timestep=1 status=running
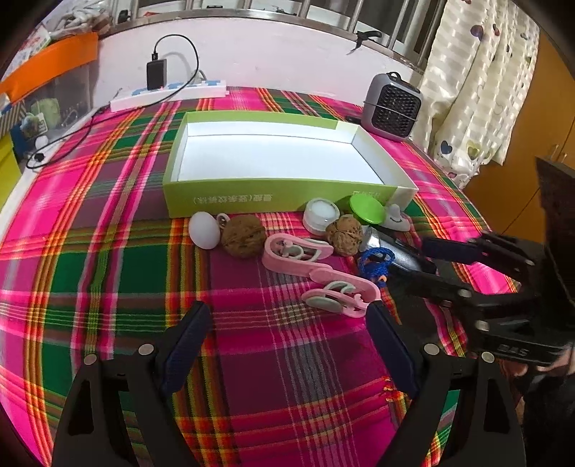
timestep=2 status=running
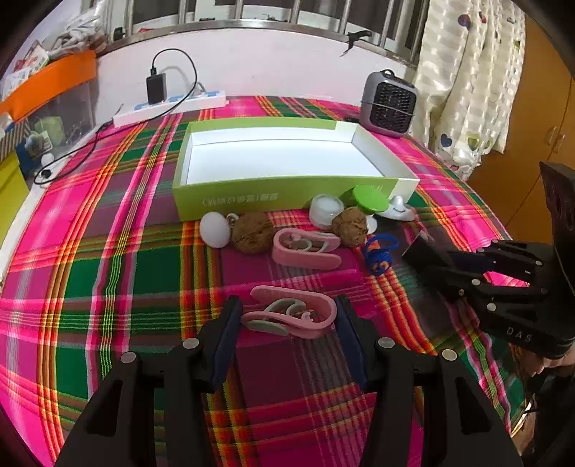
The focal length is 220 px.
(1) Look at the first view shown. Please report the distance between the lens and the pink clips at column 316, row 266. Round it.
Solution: Measured from the camera, the pink clips at column 316, row 266 are 14 cm away.
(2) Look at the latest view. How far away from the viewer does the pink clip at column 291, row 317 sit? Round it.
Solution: The distance from the camera to the pink clip at column 291, row 317 is 11 cm.
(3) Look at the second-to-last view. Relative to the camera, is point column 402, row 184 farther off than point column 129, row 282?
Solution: Yes
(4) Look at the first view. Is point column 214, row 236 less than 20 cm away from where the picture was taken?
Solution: Yes
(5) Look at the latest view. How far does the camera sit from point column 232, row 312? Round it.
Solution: The range from the camera to point column 232, row 312 is 10 cm.
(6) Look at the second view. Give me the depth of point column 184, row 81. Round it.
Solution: Point column 184, row 81 is at a depth of 39 cm.
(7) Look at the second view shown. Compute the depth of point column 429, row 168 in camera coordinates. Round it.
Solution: Point column 429, row 168 has a depth from the camera of 33 cm.
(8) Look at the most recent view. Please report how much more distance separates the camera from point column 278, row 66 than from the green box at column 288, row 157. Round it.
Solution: Measured from the camera, point column 278, row 66 sits behind the green box at column 288, row 157 by 18 cm.
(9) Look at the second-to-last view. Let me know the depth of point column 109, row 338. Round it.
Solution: The distance between the camera and point column 109, row 338 comes out to 9 cm.
